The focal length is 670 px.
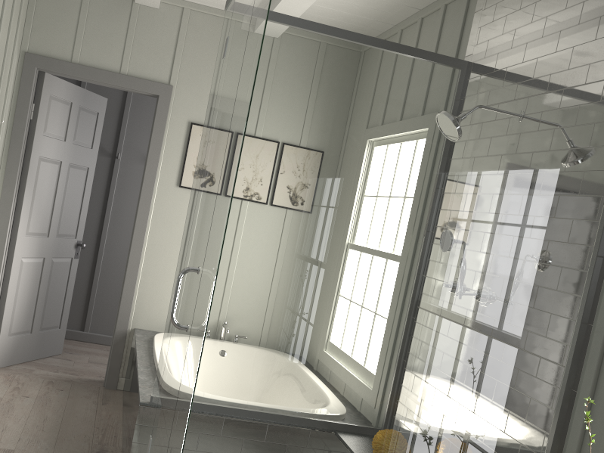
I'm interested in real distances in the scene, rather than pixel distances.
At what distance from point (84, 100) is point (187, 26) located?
995 mm

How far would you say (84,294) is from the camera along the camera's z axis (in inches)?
229

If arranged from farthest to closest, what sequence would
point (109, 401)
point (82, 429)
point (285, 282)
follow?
1. point (109, 401)
2. point (82, 429)
3. point (285, 282)

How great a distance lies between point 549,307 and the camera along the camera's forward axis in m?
2.19

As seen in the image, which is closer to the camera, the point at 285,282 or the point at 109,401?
the point at 285,282

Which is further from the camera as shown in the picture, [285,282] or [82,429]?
[82,429]

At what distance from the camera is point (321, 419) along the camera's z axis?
79.5 inches

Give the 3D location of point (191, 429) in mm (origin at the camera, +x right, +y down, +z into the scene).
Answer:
(-323, 594, 1915)

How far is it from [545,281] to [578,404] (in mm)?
395

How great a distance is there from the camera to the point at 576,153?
7.15ft

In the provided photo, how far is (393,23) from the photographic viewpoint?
6.57 ft

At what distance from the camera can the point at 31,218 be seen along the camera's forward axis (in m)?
4.58

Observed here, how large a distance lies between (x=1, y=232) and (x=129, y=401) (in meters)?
1.56

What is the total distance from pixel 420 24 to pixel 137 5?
307 centimetres

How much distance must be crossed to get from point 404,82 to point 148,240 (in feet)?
9.95

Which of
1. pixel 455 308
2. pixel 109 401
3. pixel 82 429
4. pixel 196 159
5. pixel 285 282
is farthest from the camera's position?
pixel 196 159

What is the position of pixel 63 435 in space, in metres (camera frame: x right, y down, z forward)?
(-1.34, 1.18, 3.60)

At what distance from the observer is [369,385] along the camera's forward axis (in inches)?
80.7

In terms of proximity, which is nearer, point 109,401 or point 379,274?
point 379,274

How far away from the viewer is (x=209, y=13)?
15.4 ft

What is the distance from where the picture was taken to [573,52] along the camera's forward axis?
2.16m

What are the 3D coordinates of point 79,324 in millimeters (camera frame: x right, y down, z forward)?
(-1999, 876, 5828)

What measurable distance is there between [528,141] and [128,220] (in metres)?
4.38
